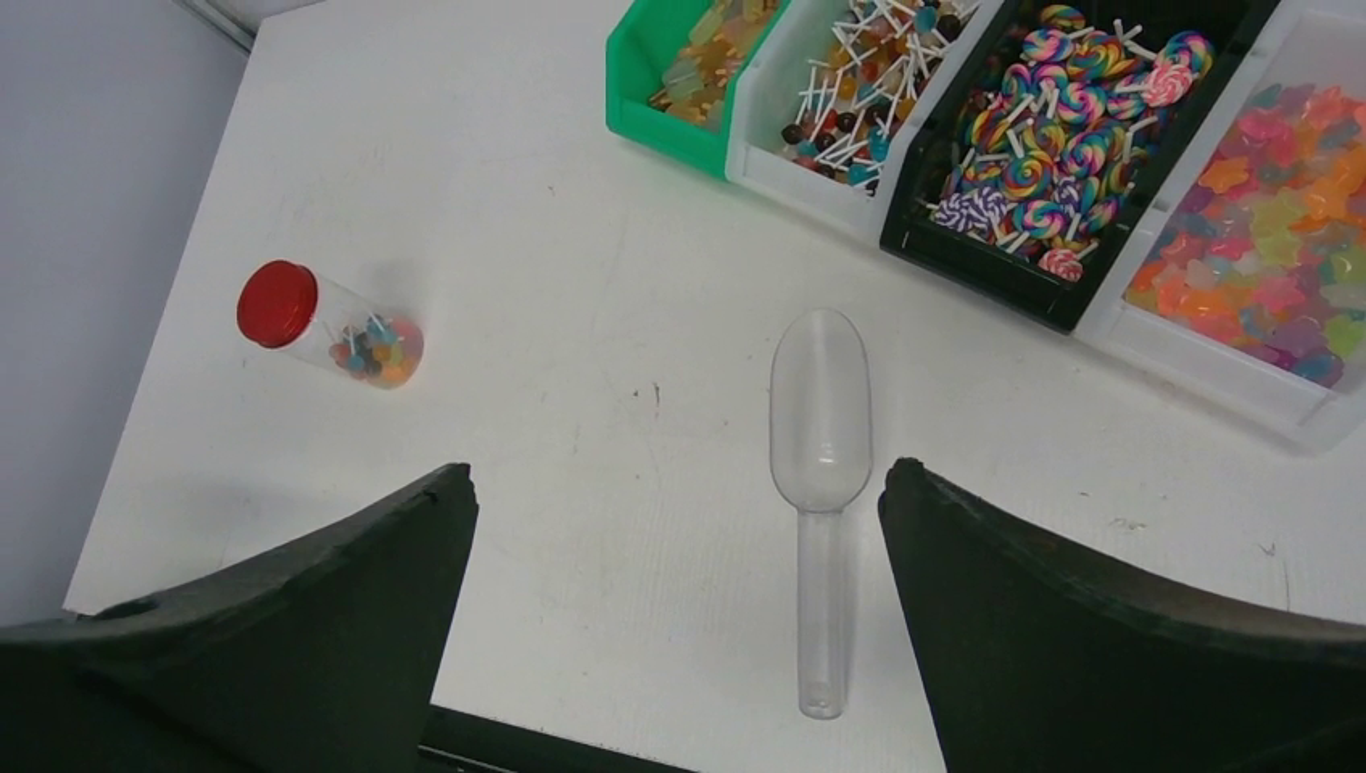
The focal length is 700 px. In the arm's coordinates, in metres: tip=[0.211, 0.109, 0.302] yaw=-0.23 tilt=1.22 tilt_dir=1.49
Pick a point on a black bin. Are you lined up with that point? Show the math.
Black bin: at (1063, 137)
Where the gripper would land if lowered vertically: (869, 565)
Offset right in the picture: about 0.135 m
Offset up in the picture: about 0.237 m
Picture right, in the arm's axes = (cos(yaw), sin(yaw)) = (cos(-0.23), sin(-0.23)) = (0.974, -0.228)
Picture up, in the arm's axes = (-sin(yaw), cos(yaw)) = (0.228, 0.974)
Move = offset right * picture right + offset up * picture up = 0.135 * (0.974, -0.228) + 0.237 * (0.228, 0.974) = (0.186, 0.200) m
Goal = tip + move = (0.211, 0.109) + (0.186, 0.200) = (0.397, 0.309) m
Length of the move = sqrt(0.186^2 + 0.200^2) = 0.273 m
Lined up (within 0.02 m)? 0.273 >= 0.02, so no
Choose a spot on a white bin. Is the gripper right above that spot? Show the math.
White bin: at (854, 81)
Where the gripper would land if lowered vertically: (869, 565)
Offset right in the picture: about 0.020 m (measured in the arm's xy plane; from this camera angle, the point appears left of the landing spot)
Offset up in the picture: about 0.320 m
Picture right, in the arm's axes = (cos(yaw), sin(yaw)) = (cos(-0.23), sin(-0.23)) = (0.974, -0.228)
Picture up, in the arm's axes = (-sin(yaw), cos(yaw)) = (0.228, 0.974)
Move = offset right * picture right + offset up * picture up = 0.020 * (0.974, -0.228) + 0.320 * (0.228, 0.974) = (0.092, 0.307) m
Goal = tip + move = (0.211, 0.109) + (0.092, 0.307) = (0.303, 0.416) m
Length of the move = sqrt(0.092^2 + 0.307^2) = 0.320 m
Lined up (within 0.02 m)? 0.320 >= 0.02, so no
